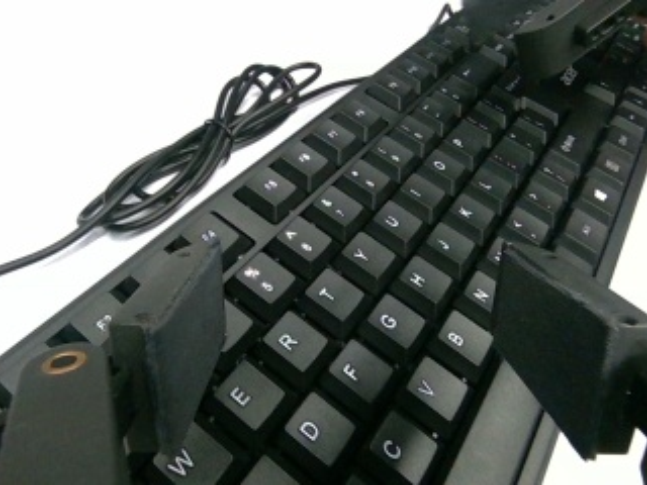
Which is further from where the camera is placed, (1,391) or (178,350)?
(1,391)

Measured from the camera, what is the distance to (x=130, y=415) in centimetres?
6.6

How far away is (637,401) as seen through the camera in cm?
6.7

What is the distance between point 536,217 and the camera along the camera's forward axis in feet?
0.546

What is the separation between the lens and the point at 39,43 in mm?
216

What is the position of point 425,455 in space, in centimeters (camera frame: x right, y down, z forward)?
(2.6, 5.3, 10.9)

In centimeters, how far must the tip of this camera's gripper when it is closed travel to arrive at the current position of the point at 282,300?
2.8

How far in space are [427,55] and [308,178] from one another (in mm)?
112

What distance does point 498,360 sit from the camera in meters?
0.131

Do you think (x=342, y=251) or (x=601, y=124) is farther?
(x=601, y=124)

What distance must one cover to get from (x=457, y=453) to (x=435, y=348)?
2.8 cm

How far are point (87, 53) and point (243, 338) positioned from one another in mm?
182

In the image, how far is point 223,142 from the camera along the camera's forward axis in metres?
0.178

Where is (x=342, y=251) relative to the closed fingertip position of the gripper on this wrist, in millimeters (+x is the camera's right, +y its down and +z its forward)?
(-3, -5, 29)

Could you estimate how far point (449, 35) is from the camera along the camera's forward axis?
0.772 feet

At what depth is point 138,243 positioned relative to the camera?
155 mm

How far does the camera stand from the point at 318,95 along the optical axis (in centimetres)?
21.9

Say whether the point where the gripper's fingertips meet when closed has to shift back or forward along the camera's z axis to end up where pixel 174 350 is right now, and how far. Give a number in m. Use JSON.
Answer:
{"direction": "back", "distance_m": 0.042}

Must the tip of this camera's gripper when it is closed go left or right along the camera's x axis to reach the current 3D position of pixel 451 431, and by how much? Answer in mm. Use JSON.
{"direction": "right", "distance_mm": 25}

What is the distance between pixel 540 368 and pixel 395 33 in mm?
237

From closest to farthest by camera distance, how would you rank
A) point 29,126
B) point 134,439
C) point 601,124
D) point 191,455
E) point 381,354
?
1. point 134,439
2. point 191,455
3. point 381,354
4. point 29,126
5. point 601,124

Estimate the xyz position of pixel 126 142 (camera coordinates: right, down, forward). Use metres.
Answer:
(-0.083, -0.042, 0.184)

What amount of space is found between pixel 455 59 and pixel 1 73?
218mm

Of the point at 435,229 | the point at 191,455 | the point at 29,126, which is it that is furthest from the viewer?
the point at 29,126

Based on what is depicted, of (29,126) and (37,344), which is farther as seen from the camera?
(29,126)

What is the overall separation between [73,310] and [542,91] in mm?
226

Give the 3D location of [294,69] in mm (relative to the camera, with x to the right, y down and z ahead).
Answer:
(-15, -86, 218)
